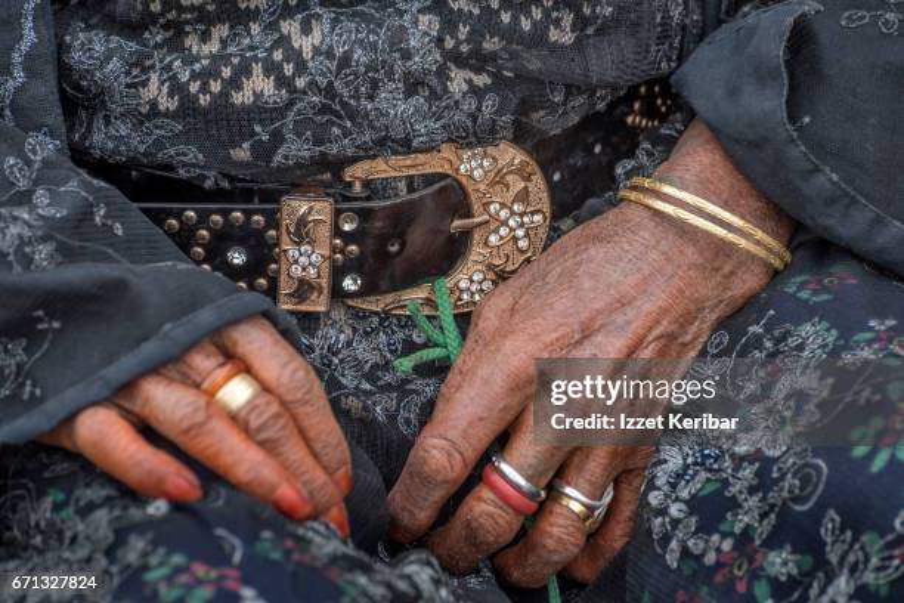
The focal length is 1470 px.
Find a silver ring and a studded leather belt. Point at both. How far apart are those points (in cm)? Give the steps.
Silver ring: pixel (582, 497), depth ≈ 49.5 cm
Studded leather belt: pixel (362, 231), depth ≈ 52.0 cm
Difference across the image ≈ 11.8 cm
Depth difference = 52.0 - 49.5 = 2.5 cm
Distance = √(difference across the image² + depth difference²) = √(11.8² + 2.5²) = 12.1 cm
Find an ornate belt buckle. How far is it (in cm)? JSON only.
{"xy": [485, 225], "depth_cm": 53.7}
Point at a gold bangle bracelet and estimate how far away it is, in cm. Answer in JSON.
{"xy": [702, 225], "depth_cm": 51.6}
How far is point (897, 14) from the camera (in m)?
0.520
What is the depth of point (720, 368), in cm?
49.7
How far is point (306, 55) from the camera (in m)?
0.504
